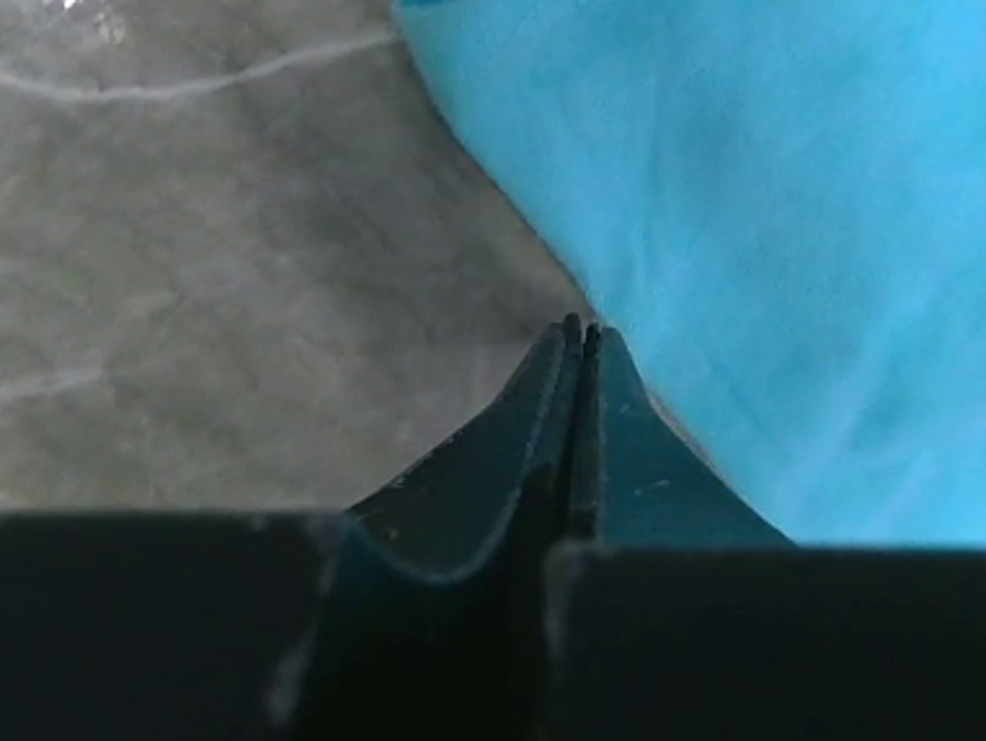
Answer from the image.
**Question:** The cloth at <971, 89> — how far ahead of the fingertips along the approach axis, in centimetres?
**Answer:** 3.7 cm from the fingertips.

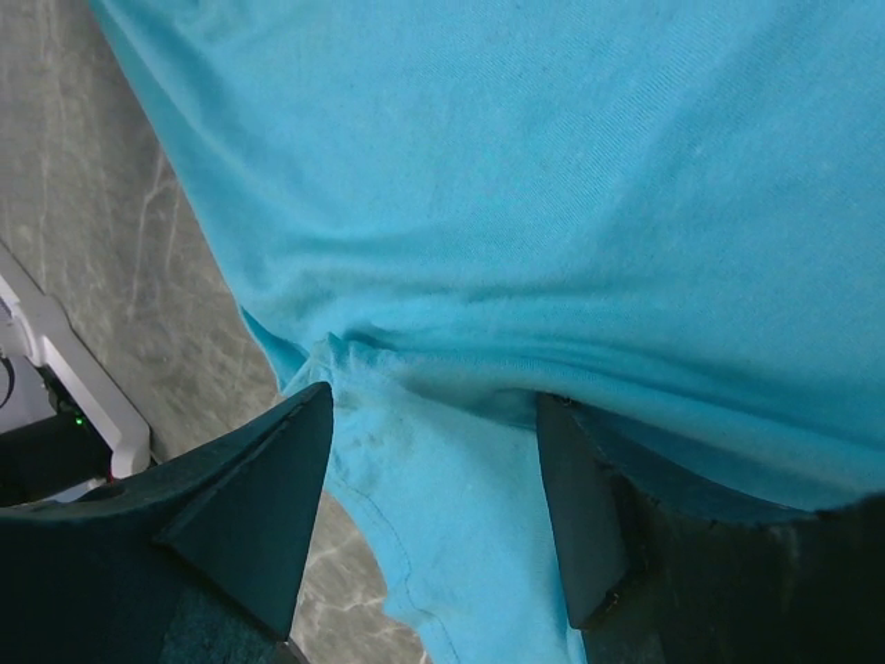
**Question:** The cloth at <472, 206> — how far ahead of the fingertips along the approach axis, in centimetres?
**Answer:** 3.6 cm from the fingertips.

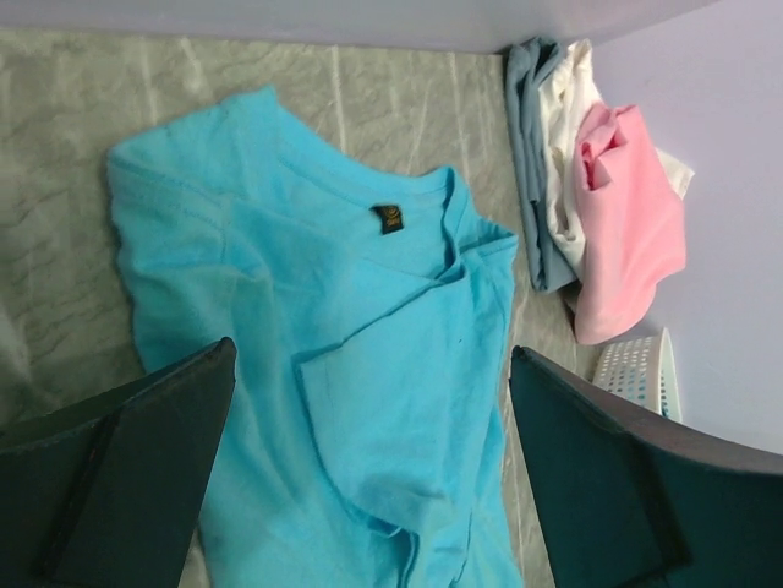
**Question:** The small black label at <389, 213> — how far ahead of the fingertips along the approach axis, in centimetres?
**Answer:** 12.1 cm from the fingertips.

